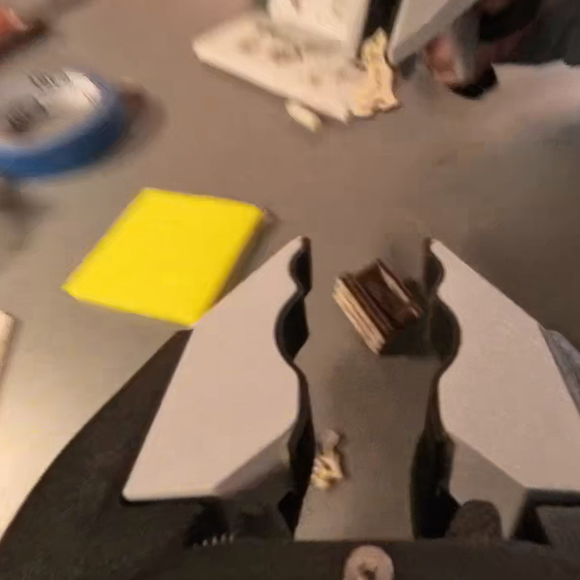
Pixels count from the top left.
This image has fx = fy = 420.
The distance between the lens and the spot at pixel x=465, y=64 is 18.0 centimetres.
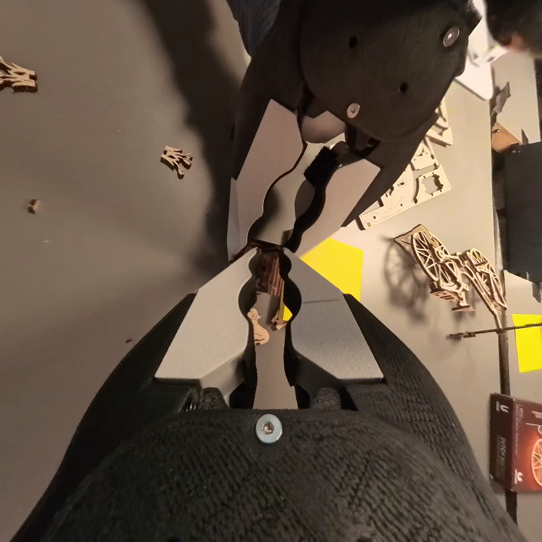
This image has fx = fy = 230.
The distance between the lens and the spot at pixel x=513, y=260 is 37.5 centimetres.
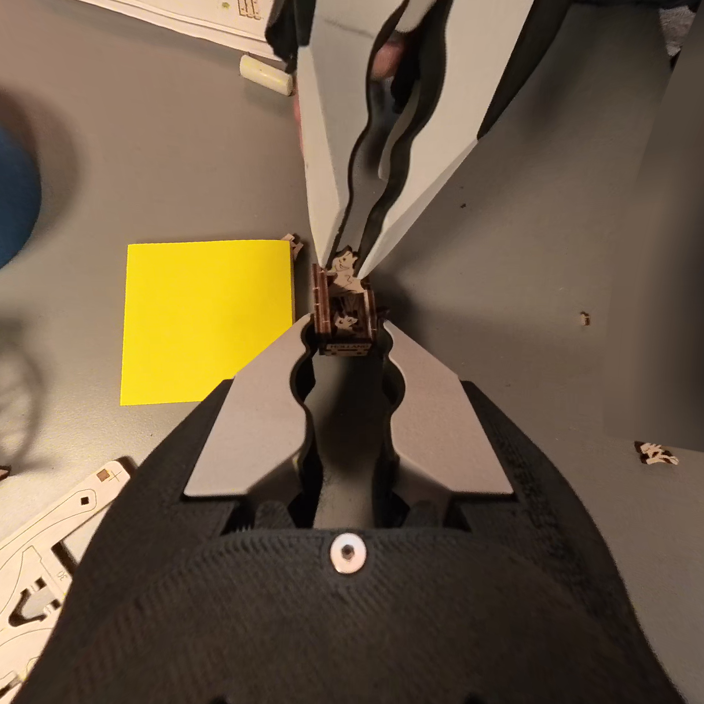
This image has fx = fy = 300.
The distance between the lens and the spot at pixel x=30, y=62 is 15.6 centimetres.
